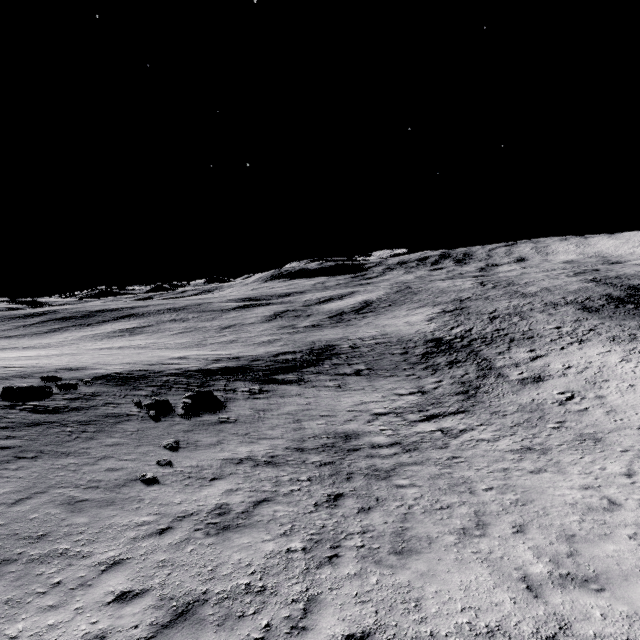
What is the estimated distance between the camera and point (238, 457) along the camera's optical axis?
1259 centimetres

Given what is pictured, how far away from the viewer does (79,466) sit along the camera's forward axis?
34.8 feet

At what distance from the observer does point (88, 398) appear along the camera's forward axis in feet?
57.5

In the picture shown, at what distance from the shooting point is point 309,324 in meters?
55.2

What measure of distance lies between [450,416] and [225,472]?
13.6 meters

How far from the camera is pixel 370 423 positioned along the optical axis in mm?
17891

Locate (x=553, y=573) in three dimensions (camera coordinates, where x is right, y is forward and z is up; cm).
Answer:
(519, 711, -563)

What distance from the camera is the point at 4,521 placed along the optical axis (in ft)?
25.0

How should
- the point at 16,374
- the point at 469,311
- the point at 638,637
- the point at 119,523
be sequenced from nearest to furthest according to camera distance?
the point at 638,637
the point at 119,523
the point at 16,374
the point at 469,311

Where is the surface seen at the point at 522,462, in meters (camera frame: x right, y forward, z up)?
(8.38, 13.25, -5.90)

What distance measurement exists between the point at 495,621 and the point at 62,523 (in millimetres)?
9674

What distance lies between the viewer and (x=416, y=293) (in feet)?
248

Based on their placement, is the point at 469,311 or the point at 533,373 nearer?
the point at 533,373

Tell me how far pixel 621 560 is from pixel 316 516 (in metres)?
7.29

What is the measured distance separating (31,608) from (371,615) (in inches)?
233

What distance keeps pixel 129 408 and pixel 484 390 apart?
23064mm

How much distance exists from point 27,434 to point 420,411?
19.3 meters

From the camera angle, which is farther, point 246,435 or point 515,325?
point 515,325

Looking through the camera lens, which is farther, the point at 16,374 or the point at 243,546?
the point at 16,374

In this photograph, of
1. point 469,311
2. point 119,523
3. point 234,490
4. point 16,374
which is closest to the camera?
point 119,523

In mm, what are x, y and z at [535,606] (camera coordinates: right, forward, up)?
(4170, 6191, -5543)

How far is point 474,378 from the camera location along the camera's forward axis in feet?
85.9

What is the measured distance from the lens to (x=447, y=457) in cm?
1386
